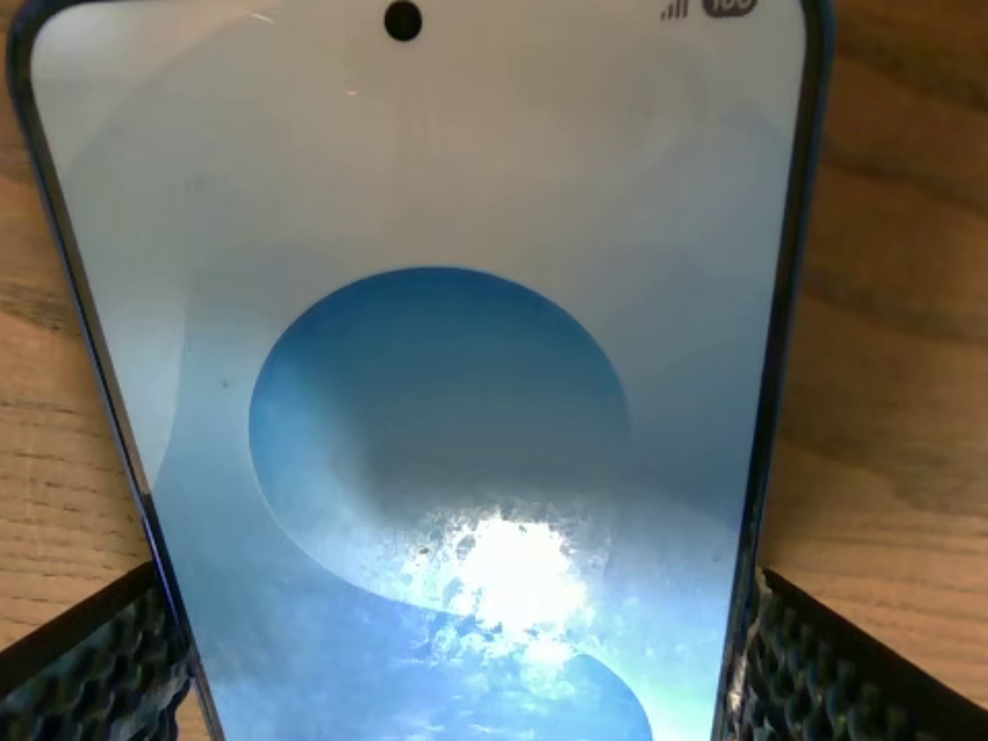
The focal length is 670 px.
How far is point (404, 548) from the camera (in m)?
0.081
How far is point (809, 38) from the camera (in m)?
0.063
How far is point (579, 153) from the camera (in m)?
0.064
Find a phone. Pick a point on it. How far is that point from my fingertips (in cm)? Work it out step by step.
Where the fingertips would meet: pixel (457, 608), depth: about 9.5 cm
Phone: pixel (429, 213), depth: about 6.6 cm
Ahead = object depth - fingertip depth = 6.6 - 9.5 = -2.9 cm
Right of the fingertips: about -0.3 cm
Down from the fingertips: about -4.9 cm
Straight-line distance = sqrt(ahead^2 + right^2 + down^2) = sqrt((-2.9)^2 + (-0.3)^2 + (-4.9)^2) = 5.7 cm
